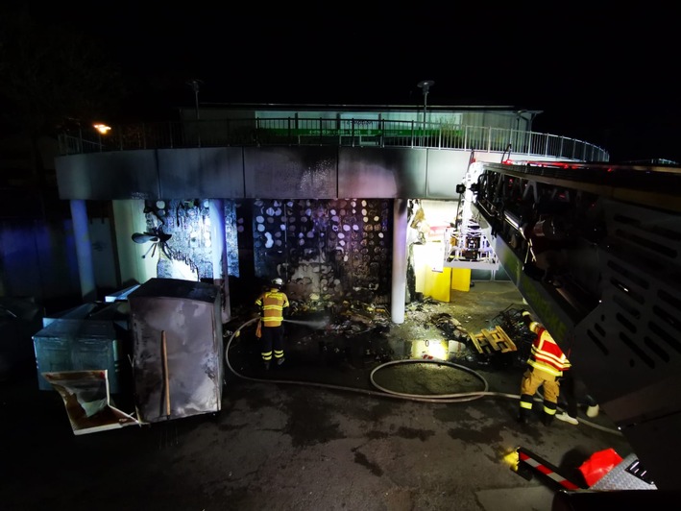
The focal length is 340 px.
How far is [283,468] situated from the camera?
493 centimetres

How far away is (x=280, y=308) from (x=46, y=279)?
32.3 feet

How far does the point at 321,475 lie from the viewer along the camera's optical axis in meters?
4.79

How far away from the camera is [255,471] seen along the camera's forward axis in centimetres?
488

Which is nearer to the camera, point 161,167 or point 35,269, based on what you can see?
point 161,167

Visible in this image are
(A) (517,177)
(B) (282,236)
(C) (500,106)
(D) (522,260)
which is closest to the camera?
(D) (522,260)

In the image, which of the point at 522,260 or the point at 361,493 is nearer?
the point at 522,260

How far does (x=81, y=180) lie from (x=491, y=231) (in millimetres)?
11400

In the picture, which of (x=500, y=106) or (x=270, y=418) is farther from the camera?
(x=500, y=106)

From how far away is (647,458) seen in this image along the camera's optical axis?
1363 mm

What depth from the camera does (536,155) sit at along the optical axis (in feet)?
34.9

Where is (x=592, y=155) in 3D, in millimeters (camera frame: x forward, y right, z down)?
(15287, 11176, -4457)

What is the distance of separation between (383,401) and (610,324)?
5.27 m

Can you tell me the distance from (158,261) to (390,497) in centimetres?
1046

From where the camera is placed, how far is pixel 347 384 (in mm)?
7113

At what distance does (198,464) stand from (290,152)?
7088 mm

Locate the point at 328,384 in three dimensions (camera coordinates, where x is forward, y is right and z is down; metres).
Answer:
(6.98, -0.23, 2.62)

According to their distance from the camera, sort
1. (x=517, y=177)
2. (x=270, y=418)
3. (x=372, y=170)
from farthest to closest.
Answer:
(x=372, y=170)
(x=270, y=418)
(x=517, y=177)

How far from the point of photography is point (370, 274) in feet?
38.2

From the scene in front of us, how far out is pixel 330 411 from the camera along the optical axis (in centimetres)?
619

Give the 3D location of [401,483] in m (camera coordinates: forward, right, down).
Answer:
(4.68, 0.82, 3.10)

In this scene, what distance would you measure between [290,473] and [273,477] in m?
0.24

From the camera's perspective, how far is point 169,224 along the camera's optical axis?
38.1 ft
